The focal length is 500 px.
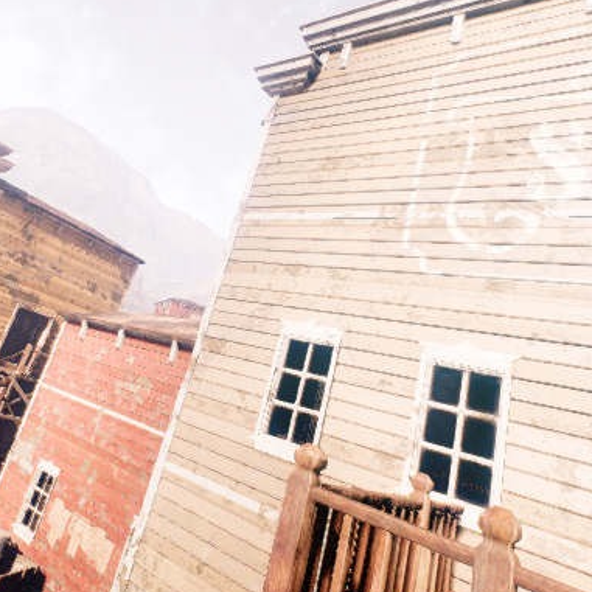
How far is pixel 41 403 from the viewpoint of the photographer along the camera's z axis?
47.0 feet

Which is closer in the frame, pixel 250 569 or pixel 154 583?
pixel 250 569

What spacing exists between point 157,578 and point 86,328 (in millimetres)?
8896

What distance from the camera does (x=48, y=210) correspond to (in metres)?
19.7

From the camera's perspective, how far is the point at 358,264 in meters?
6.95

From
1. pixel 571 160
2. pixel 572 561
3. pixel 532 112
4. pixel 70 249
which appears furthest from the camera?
pixel 70 249

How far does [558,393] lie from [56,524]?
1172 centimetres

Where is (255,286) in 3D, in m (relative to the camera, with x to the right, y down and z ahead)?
(-0.65, -0.19, 7.75)

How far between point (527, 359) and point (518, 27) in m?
4.65

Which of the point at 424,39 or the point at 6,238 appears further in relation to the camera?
the point at 6,238

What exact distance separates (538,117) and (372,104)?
8.06 feet

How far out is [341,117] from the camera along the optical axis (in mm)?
8017

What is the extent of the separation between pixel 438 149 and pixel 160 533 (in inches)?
255

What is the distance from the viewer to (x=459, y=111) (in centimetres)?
692

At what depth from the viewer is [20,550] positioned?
12737 mm

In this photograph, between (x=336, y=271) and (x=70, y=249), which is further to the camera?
(x=70, y=249)

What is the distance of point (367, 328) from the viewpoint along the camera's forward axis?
6592 mm

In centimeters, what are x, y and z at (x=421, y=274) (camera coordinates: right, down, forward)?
(155, -32, 646)

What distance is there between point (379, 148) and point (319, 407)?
151 inches

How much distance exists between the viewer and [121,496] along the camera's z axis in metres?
11.7

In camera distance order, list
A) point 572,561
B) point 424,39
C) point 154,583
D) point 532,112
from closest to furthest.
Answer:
point 572,561, point 532,112, point 154,583, point 424,39

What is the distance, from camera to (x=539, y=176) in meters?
6.08

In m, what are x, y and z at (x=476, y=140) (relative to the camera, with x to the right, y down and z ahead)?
(2.38, -2.10, 6.64)
